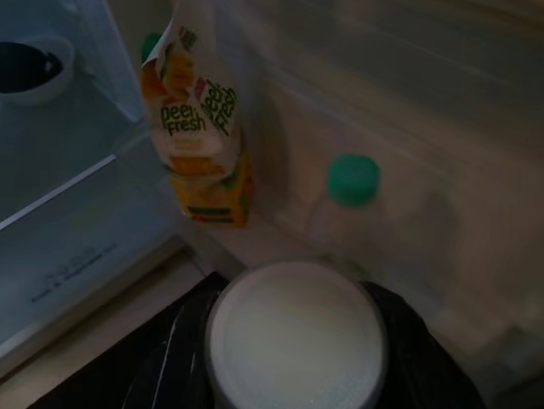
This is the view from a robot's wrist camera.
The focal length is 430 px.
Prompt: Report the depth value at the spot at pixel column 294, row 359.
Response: 78 millimetres

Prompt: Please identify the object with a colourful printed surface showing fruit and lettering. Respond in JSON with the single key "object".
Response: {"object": "juice carton"}

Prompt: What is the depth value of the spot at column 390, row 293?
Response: 95 millimetres

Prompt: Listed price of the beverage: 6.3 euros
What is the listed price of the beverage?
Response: The listed price of the beverage is 6.3 euros.

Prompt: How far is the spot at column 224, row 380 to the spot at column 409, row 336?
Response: 35 millimetres

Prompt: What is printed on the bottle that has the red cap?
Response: The bottle's cap is green, not red.

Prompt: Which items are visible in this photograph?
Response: The photograph shows a printed juice carton, a clear bottle with a coloured cap, a round white object at the bottom, a dark item in a pale bowl, and the interior of what appears to be a refrigerator.

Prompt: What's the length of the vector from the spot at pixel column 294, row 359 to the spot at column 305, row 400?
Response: 7 millimetres

